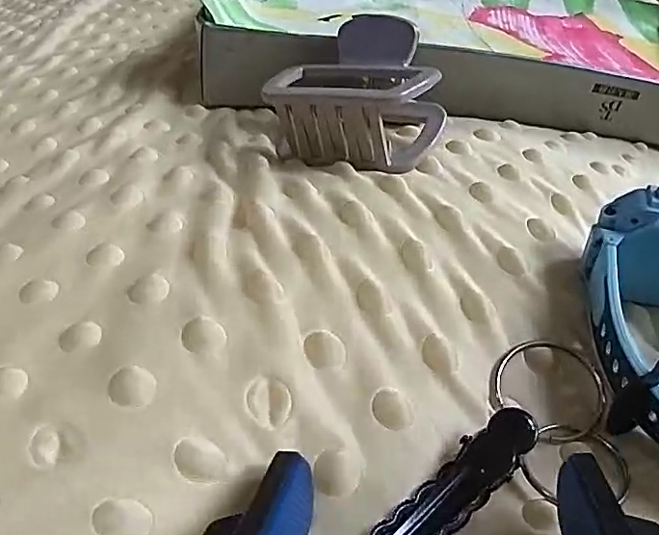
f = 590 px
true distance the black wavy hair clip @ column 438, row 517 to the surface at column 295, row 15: 35 cm.
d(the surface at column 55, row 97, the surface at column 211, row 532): 22 cm.
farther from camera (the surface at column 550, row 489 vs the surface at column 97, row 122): The surface at column 97, row 122.
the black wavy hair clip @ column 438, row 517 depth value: 11 cm.
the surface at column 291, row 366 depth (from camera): 14 cm.
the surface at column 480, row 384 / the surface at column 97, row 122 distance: 18 cm.
